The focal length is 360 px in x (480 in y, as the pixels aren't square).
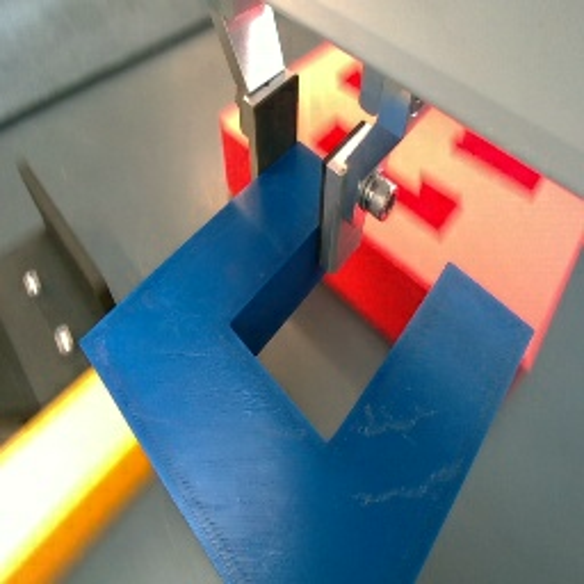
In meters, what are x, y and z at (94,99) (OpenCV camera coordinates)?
(-0.208, -0.158, 0.385)

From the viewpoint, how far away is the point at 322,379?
0.226 meters

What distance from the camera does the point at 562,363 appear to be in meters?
0.232

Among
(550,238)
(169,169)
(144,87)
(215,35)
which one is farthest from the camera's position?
(215,35)

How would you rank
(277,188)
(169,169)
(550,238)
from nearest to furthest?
(277,188)
(550,238)
(169,169)

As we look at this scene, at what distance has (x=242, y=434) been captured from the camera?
0.103 m

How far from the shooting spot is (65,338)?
22.2 cm

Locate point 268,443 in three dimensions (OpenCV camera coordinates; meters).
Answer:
(-0.005, 0.033, 0.101)

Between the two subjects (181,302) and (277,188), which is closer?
(181,302)

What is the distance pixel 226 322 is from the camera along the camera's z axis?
0.390 ft

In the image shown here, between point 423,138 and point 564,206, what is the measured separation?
10.1 centimetres

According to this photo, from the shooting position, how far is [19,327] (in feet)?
0.770

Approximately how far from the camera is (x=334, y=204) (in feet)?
0.404

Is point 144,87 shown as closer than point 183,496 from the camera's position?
No

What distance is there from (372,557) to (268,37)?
5.19 inches

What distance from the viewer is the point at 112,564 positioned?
176mm

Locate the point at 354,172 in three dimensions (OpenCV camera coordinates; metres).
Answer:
(0.023, -0.030, 0.121)

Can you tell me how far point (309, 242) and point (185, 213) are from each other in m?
0.190

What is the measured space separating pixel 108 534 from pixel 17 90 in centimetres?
35.6

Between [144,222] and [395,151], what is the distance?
0.672ft

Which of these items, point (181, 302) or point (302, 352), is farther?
point (302, 352)

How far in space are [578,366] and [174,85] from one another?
1.369ft

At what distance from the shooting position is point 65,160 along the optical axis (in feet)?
1.093
